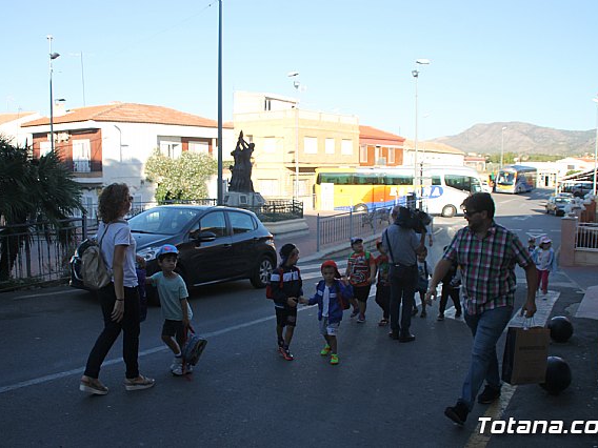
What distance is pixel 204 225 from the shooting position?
10.2 m

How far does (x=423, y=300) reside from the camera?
9.01 m

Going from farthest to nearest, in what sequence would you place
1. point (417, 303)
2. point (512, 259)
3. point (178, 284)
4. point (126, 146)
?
point (126, 146)
point (417, 303)
point (178, 284)
point (512, 259)

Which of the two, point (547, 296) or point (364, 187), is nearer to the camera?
point (547, 296)

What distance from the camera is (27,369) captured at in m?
5.86

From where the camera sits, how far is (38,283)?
1037cm

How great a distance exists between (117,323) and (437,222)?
99.9 ft

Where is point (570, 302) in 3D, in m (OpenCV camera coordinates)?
(4.73, 1.37, 10.75)

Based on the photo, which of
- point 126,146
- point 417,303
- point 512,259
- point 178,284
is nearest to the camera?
point 512,259

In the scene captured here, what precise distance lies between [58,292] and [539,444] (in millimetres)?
7868

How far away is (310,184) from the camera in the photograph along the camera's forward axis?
5184 cm

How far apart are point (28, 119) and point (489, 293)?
5328 cm

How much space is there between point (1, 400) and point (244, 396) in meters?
1.97

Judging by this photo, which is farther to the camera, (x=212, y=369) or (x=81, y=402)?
(x=212, y=369)

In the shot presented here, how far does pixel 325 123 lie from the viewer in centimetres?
5253

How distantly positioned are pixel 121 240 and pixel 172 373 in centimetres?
157

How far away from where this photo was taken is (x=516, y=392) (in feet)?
18.3

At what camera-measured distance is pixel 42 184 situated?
33.0ft

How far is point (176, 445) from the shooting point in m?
4.26

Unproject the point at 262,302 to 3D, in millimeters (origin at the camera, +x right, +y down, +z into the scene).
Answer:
(-582, 1258, 9884)

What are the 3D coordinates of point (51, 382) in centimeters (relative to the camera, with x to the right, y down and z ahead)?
(-221, 141, 550)

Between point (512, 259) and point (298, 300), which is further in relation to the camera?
point (298, 300)

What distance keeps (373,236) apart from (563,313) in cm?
1390
